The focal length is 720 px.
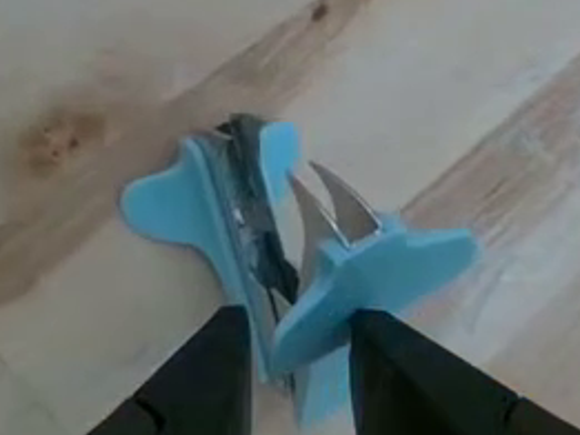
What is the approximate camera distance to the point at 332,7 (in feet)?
0.470

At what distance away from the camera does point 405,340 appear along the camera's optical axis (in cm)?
9.4

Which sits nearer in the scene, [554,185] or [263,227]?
[263,227]

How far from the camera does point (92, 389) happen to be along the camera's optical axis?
5.09 inches

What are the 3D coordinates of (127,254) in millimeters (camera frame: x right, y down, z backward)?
(-30, 7, -129)

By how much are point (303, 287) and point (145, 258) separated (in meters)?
0.031

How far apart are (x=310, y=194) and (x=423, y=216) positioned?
3.8 centimetres

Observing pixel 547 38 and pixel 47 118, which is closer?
pixel 47 118

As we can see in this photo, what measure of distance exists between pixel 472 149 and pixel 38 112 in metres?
0.095

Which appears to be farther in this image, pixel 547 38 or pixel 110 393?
pixel 547 38

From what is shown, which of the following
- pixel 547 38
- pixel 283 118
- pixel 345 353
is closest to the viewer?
pixel 345 353

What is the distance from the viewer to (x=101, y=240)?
0.127 m

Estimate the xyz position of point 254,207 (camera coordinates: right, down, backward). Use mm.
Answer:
(-7, -2, -130)

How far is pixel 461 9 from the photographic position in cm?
15.8

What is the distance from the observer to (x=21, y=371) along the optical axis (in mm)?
123

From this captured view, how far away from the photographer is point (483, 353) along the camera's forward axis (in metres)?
0.173

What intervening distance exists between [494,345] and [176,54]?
102 mm

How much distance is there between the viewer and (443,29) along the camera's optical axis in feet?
0.514

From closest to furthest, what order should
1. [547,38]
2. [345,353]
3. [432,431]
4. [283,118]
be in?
[432,431] < [345,353] < [283,118] < [547,38]

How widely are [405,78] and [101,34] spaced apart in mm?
65

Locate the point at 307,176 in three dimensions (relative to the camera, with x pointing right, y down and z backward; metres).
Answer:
(0.003, -0.008, -0.142)

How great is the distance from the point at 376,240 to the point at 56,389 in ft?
0.206

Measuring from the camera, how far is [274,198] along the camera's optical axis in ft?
0.434
